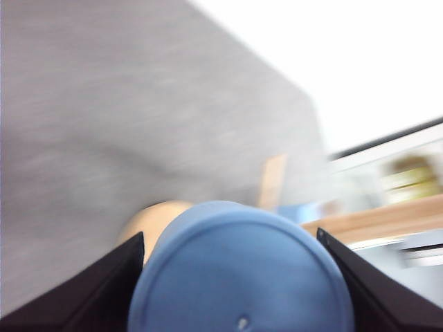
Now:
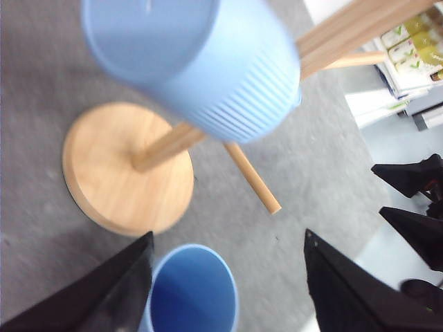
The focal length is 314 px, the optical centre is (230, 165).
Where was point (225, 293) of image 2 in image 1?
out of view
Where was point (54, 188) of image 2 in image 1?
hidden
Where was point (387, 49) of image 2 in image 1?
[393, 187]
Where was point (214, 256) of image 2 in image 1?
out of view
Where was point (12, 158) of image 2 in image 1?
[90, 235]
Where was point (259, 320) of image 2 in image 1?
out of view
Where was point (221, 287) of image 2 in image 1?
out of view
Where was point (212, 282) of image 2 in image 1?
out of view
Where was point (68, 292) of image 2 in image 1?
on the gripper
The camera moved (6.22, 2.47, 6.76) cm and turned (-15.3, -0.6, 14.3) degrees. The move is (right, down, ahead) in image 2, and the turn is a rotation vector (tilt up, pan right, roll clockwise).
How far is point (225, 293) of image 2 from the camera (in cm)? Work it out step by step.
In image 1: out of view, so can't triangulate
Depth by eye ~ 26.7 cm
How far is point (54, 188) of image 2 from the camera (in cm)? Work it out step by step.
In image 1: hidden, so can't triangulate
Depth by eye ~ 30.0 cm
